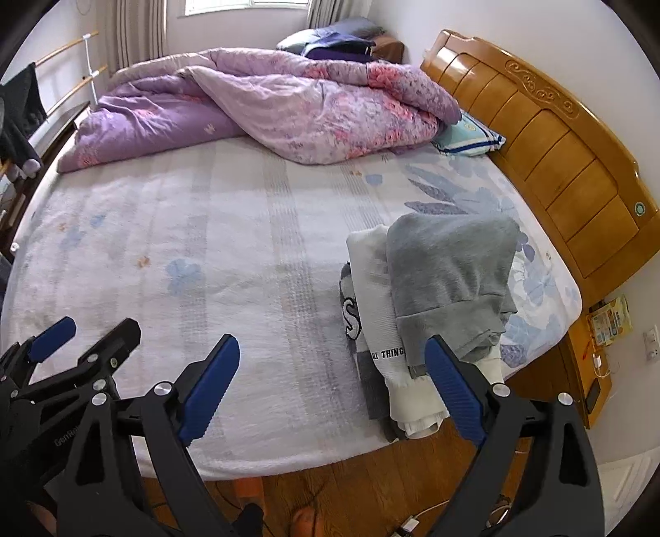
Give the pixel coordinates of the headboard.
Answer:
[557,145]

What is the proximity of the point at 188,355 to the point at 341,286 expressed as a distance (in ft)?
1.06

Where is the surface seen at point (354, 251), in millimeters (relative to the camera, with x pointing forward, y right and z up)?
(427, 41, 29)

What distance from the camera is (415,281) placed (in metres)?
0.32

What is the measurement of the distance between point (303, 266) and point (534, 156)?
3.841 feet

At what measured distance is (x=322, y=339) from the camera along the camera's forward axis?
1.544 feet

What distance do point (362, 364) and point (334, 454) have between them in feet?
0.61

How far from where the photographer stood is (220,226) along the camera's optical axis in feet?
1.84

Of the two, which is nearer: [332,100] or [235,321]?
[235,321]

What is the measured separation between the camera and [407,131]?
0.79 meters

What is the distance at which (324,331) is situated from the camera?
480 mm

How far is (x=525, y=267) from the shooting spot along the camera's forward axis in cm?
70.1

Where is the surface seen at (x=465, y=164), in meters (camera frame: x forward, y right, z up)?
(0.952, 0.607, 0.463)

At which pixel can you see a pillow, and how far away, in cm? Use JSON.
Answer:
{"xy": [470, 136], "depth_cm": 96.5}

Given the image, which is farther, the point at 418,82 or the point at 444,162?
the point at 444,162

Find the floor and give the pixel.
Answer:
(351, 496)

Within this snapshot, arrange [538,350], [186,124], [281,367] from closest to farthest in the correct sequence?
[281,367] < [538,350] < [186,124]

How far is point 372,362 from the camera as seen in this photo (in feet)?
1.28

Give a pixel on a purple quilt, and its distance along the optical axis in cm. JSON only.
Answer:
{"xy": [256, 112], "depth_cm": 68.5}

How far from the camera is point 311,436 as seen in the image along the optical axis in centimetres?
37.5

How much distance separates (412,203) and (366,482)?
100.1 centimetres
